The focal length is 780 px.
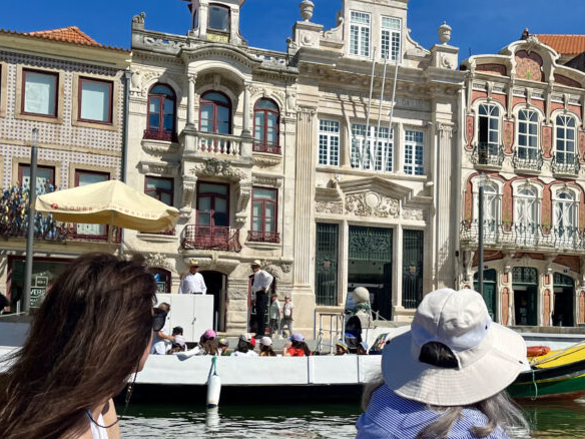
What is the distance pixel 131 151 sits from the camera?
22984 mm

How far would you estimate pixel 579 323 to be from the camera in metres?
25.8

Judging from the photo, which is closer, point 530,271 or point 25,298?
point 25,298

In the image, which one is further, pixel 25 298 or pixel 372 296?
pixel 372 296

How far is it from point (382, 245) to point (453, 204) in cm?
286

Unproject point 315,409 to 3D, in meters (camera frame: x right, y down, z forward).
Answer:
(0.36, 3.08, 12.41)

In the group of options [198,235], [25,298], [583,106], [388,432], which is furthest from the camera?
[583,106]

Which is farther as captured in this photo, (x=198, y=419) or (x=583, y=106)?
(x=583, y=106)

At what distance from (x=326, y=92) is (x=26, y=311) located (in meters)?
12.5

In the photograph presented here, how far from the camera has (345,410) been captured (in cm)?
1255

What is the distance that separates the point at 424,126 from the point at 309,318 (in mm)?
7727

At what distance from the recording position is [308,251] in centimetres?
2408

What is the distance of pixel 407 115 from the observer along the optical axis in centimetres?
2617

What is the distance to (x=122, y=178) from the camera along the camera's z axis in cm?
2284

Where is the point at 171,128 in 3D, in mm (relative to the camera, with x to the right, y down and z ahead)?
(-3569, -2667, 23553)

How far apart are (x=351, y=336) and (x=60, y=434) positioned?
50.3 feet

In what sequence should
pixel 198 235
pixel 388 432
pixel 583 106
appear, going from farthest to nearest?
pixel 583 106 > pixel 198 235 > pixel 388 432

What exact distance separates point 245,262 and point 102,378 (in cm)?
2151

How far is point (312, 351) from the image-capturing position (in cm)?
1852

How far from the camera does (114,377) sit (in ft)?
5.41

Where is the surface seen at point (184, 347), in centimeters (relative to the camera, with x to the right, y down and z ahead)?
(-186, 221, 1336)

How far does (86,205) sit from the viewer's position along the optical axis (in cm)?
1177

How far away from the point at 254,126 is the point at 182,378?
1330cm
